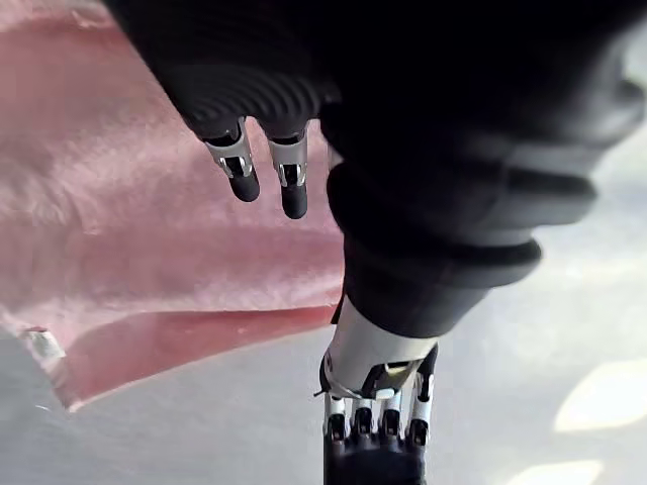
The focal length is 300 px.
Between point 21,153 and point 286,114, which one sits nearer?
point 286,114

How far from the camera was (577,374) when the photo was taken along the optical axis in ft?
1.53

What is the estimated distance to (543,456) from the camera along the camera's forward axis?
592 mm

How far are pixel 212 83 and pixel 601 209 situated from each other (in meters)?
0.39

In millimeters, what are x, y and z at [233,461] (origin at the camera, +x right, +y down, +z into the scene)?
(-159, 339, 503)

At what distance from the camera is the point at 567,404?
50.9 centimetres

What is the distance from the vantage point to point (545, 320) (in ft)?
1.30

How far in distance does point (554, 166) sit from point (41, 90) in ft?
0.87

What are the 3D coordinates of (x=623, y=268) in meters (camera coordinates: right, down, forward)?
(0.348, 0.017, 0.362)

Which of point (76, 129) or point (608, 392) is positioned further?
point (608, 392)

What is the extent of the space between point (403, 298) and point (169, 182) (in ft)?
0.70

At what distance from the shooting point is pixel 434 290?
0.07m

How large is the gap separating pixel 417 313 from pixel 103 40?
22.7 cm

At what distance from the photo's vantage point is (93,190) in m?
0.23

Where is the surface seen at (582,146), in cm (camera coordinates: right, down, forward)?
(4.0, -1.7, 4.9)

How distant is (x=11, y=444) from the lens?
430 mm

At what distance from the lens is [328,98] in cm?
6.7

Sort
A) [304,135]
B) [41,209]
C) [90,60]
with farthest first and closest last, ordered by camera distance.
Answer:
[41,209] > [90,60] > [304,135]

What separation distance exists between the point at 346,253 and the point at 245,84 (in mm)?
48

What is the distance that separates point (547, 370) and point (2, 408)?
2.454 feet

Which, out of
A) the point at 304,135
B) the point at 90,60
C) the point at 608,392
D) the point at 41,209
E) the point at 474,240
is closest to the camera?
the point at 474,240

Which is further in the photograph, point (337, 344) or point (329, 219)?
point (329, 219)

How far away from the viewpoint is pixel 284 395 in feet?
1.39
